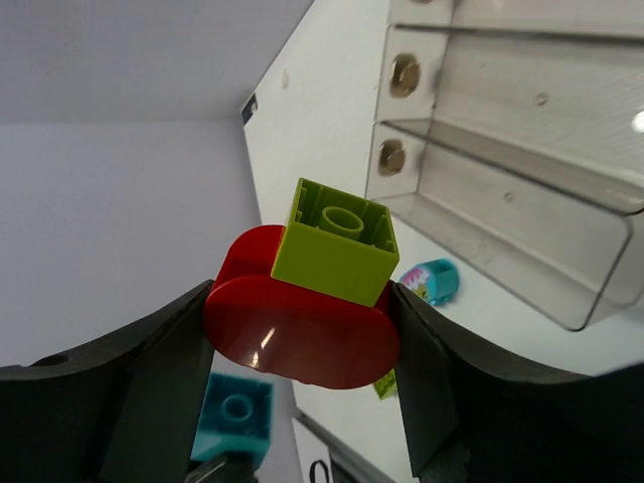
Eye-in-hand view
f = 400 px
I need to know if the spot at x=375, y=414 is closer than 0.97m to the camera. yes
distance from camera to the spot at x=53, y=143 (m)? The depth is 0.786m.
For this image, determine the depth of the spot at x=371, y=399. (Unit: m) Its depth is about 0.595m.
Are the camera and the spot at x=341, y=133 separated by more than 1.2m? no
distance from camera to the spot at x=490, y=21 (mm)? 315mm.
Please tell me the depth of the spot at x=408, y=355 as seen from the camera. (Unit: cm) The depth is 11.7cm.
